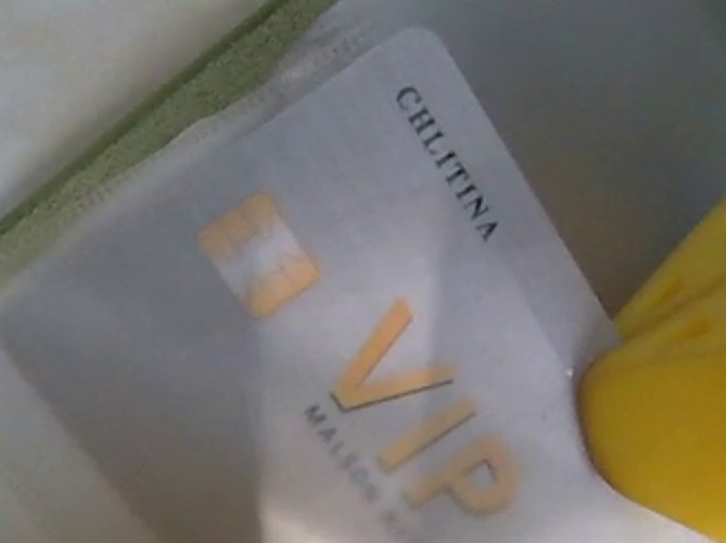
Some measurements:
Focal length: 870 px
depth to the surface at x=228, y=7 (inches): 4
the surface at x=632, y=533 depth (inches): 4
range the surface at x=632, y=533 to the surface at x=100, y=277 (inches): 3
the surface at x=241, y=40 → the surface at x=625, y=329 length (inches): 2
the surface at x=625, y=329 depth value (inches): 4
the surface at x=100, y=277 observed depth (inches): 4
the surface at x=58, y=307 camera distance (inches): 4
